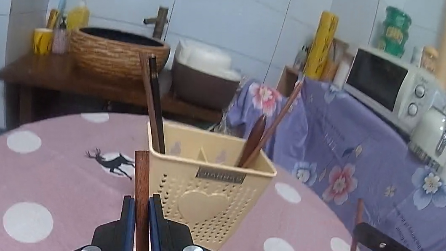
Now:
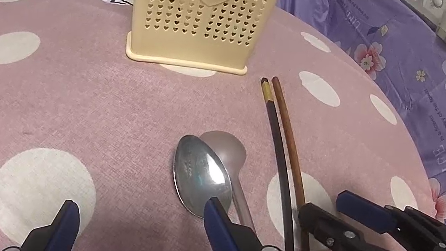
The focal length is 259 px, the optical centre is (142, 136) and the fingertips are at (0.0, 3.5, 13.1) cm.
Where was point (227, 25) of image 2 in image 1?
[205, 231]
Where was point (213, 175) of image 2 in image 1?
out of view
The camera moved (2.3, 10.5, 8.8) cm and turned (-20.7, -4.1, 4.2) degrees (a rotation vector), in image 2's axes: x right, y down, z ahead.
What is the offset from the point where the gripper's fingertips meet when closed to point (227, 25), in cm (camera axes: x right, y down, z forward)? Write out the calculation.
Match in image 1: (205, 231)
Lens distortion: too large to triangulate
Estimated depth ≈ 22.2 cm
Right of the camera ≈ 8.2 cm
Down from the camera ≈ -10.7 cm
From the fingertips = (right, down, depth) - fingertips = (8.2, -10.7, 22.2) - (0.0, 3.5, 13.1) = (8.2, -14.2, 9.1) cm
Between the fingers? no
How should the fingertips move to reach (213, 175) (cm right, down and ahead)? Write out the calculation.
Match in image 1: out of view, so can't triangulate
Estimated depth ≈ 15.1 cm
Right of the camera ≈ 4.3 cm
Down from the camera ≈ 2.3 cm
From the fingertips = (right, down, depth) - fingertips = (4.3, 2.3, 15.1) - (0.0, 3.5, 13.1) = (4.3, -1.2, 2.0) cm
Between the fingers? no
